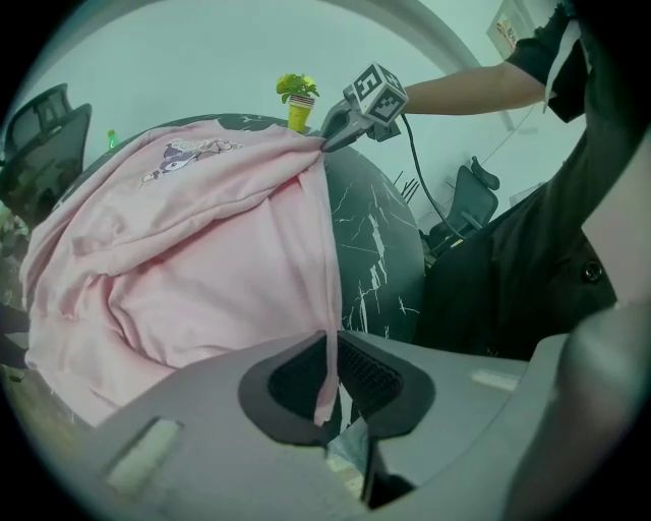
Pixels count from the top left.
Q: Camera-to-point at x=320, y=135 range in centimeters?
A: Roughly 28.7 centimeters.
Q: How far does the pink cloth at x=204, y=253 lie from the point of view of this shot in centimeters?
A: Roughly 11.1 centimeters.
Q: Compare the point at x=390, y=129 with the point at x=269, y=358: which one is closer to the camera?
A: The point at x=269, y=358.
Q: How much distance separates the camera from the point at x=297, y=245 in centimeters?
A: Roughly 14.5 centimeters.
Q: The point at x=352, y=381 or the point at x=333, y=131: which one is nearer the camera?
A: The point at x=352, y=381.
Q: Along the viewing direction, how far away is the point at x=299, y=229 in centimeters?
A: Roughly 15.7 centimeters.
